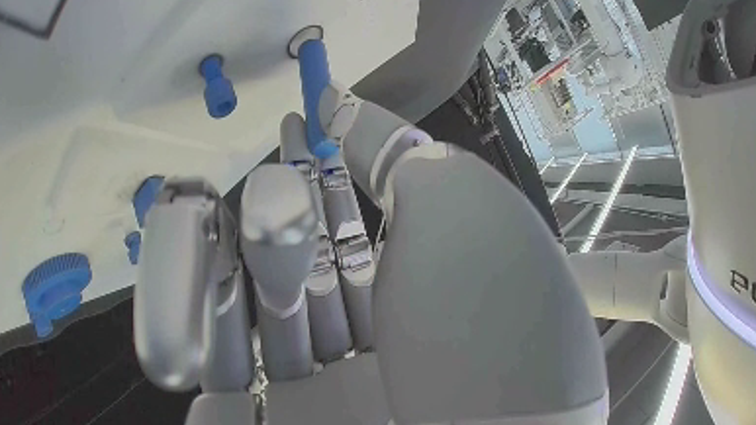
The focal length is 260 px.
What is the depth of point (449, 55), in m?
0.344
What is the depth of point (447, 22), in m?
0.243
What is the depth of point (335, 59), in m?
0.173
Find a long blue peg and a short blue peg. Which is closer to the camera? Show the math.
Long blue peg: pixel (312, 87), depth ≈ 12.2 cm
Short blue peg: pixel (218, 83), depth ≈ 9.0 cm
Depths: 9.0 < 12.2
Answer: short blue peg
